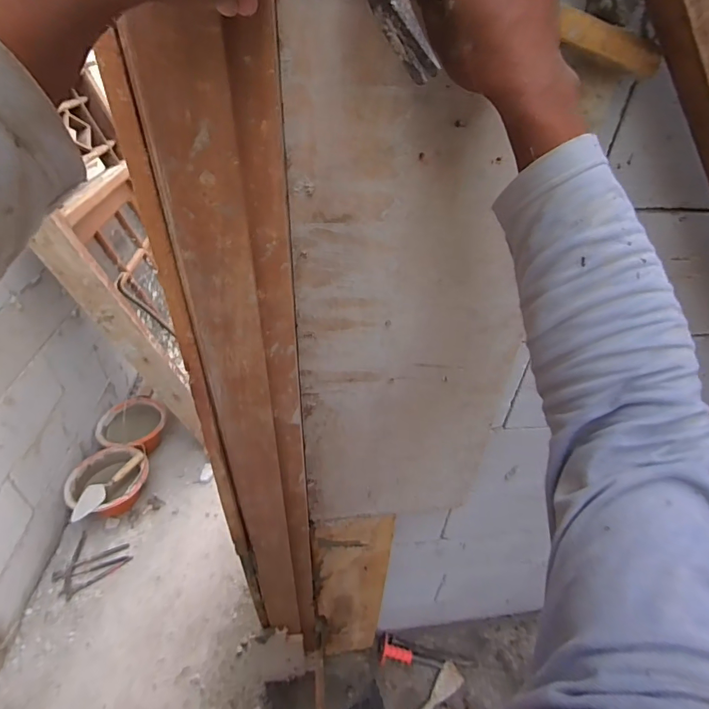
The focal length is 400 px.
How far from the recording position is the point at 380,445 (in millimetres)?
672

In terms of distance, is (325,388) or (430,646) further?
(430,646)

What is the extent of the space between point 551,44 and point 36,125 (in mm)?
288

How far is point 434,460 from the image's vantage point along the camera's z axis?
71.4 cm

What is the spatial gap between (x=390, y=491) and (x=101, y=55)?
73.3cm

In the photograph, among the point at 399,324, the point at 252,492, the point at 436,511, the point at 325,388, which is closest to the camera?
the point at 399,324

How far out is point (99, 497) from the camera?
152.5 cm

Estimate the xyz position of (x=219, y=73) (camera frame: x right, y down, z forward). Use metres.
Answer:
(-0.100, -0.210, 0.281)

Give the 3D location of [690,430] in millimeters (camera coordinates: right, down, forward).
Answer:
(207, 46, 240)

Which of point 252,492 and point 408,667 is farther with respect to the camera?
point 408,667

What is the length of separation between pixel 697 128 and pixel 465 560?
3.389ft

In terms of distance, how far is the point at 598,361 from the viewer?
0.249 metres

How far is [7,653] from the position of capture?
1328 mm

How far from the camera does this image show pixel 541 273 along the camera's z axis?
0.266 meters

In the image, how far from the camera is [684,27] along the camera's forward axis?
0.265 metres

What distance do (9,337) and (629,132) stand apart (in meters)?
1.609

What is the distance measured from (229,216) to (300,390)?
282mm

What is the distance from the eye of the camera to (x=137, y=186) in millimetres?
342

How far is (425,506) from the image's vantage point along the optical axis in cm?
84.0

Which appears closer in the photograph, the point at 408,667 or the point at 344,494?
the point at 344,494

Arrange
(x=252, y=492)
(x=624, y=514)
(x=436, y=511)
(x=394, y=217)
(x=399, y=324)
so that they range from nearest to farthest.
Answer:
(x=624, y=514) → (x=394, y=217) → (x=399, y=324) → (x=252, y=492) → (x=436, y=511)

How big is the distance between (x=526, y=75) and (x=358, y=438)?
53.7cm

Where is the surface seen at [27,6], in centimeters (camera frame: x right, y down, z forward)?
(-12.2, -13.1, 14.2)
